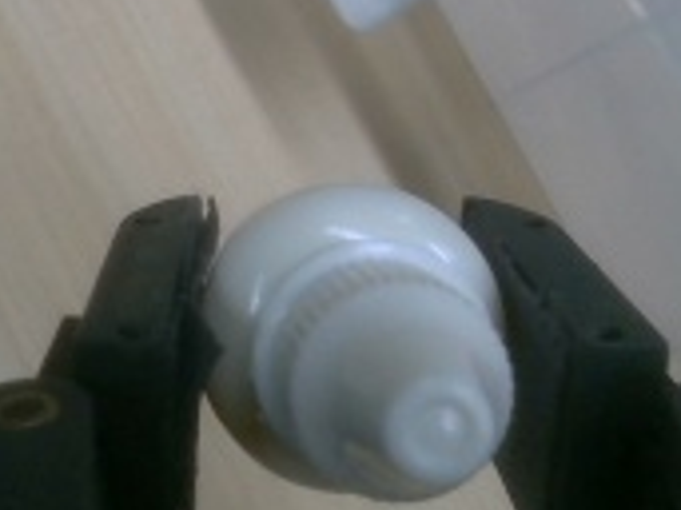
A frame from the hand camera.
> Compute the depth of point <495, 296> in camera coordinates. Measure in cm. Tell me briefly.
In this image, the depth of point <495, 296> is roughly 9 centimeters.
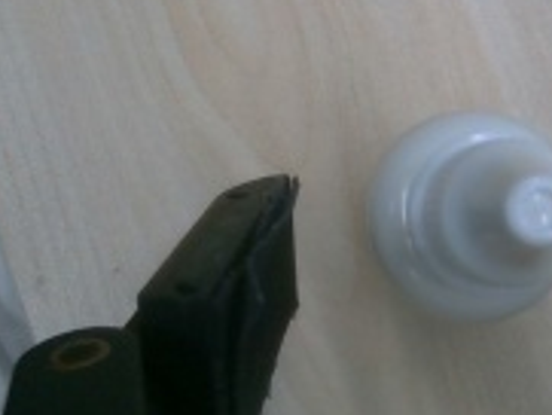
> Compute the depth of point <178, 80> in camera coordinates. Measure in cm. Tell me briefly.
In this image, the depth of point <178, 80> is roughly 14 centimeters.
